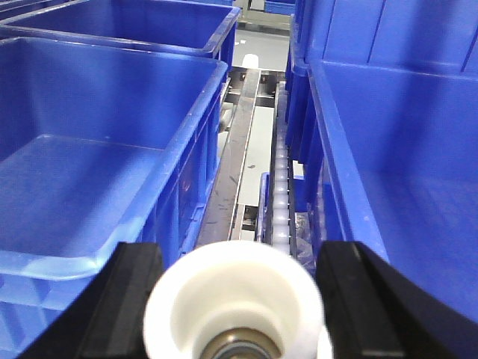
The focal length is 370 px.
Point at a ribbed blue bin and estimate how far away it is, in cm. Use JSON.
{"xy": [187, 28], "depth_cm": 95.5}
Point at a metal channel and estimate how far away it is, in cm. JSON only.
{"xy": [219, 216], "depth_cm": 48.9}
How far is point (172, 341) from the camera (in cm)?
8.0
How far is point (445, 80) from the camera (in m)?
0.52
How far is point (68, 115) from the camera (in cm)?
60.6
